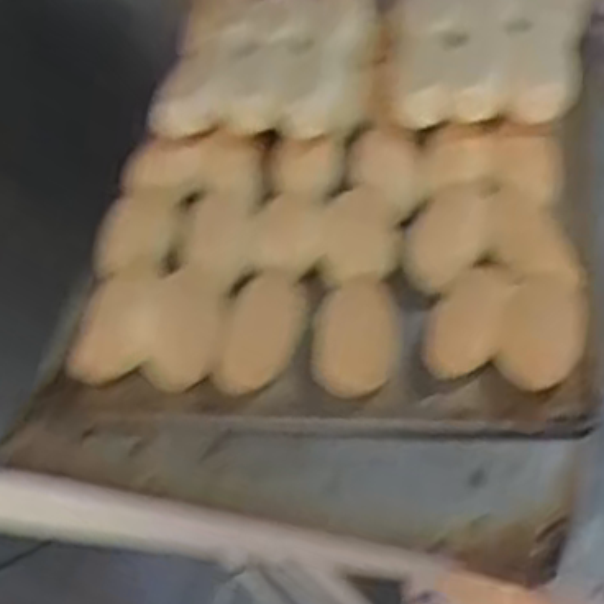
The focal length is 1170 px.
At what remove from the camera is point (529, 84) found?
789mm

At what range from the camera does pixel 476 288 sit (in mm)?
684

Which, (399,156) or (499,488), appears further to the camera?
(399,156)

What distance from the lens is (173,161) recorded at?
857 mm

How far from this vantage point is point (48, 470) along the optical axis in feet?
2.145

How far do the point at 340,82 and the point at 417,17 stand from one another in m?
0.117

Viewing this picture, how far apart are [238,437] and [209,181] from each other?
9.59 inches

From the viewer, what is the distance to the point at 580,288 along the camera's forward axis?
2.256 feet

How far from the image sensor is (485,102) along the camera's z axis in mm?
786

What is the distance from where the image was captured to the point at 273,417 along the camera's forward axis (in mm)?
671

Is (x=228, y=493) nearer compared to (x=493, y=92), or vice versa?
(x=228, y=493)

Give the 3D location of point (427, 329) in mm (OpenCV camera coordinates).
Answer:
(75, 16, 702)

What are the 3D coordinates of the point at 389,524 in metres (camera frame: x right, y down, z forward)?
(0.045, 0.115, 0.598)

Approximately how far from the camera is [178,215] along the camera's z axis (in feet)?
2.694

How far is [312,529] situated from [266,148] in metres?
0.316

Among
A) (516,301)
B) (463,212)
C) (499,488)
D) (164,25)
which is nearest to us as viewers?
(499,488)

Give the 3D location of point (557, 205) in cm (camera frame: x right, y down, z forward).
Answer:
(16.4, -6.2, 75.8)

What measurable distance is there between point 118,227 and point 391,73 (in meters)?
0.227

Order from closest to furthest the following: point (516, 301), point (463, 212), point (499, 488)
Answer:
point (499, 488)
point (516, 301)
point (463, 212)

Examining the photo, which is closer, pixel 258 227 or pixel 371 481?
pixel 371 481

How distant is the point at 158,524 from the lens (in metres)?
0.640

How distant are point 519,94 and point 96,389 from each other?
0.341 metres

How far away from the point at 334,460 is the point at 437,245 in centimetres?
21.3
